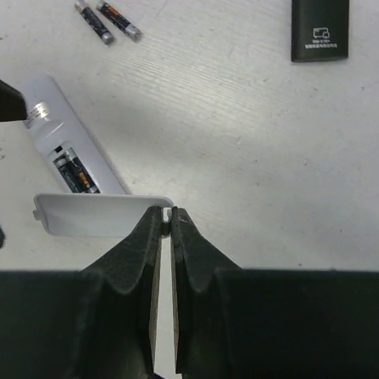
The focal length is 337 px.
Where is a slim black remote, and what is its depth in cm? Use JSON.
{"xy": [320, 14], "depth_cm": 23.7}
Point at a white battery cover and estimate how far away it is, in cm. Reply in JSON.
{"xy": [93, 213], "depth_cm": 14.7}
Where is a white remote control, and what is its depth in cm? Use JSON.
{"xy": [55, 127], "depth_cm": 27.4}
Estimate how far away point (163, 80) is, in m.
0.276
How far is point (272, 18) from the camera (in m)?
0.256
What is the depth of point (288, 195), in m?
0.262
